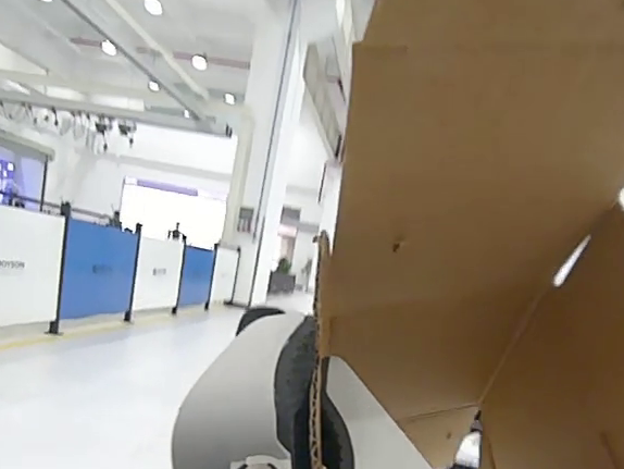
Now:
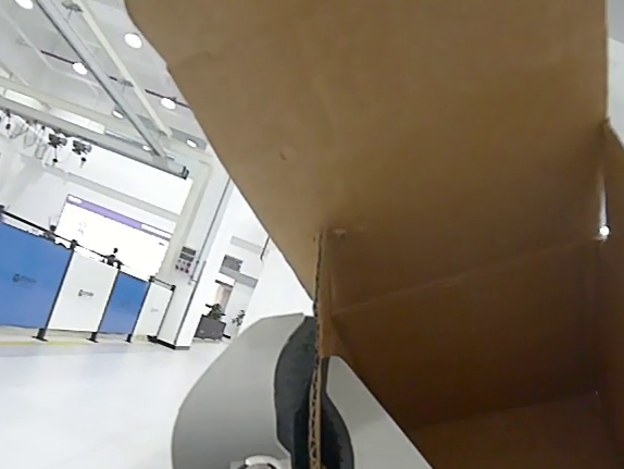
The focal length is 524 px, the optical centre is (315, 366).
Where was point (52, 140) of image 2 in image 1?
[99, 127]
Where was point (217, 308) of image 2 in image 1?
[284, 261]
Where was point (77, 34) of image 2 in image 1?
[99, 14]
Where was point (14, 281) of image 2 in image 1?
[94, 271]
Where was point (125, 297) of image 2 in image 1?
[196, 267]
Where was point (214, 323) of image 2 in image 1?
[284, 277]
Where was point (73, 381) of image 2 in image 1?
[164, 355]
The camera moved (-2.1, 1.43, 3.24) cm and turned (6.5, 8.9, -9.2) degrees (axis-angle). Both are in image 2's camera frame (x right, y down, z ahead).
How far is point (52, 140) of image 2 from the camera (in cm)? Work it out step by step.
In image 1: (99, 127)
Lens distortion: too large to triangulate
Estimated depth ~ 630.0 cm
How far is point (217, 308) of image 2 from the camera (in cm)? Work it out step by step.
In image 1: (284, 261)
Lens distortion: small
With the camera's turn undone = (284, 261) rotated by (-6.5, -8.9, 9.2) degrees = (215, 310)
Disparity in x = 215 - 217 = -2 px, too small to triangulate
Estimated depth ~ 739.1 cm
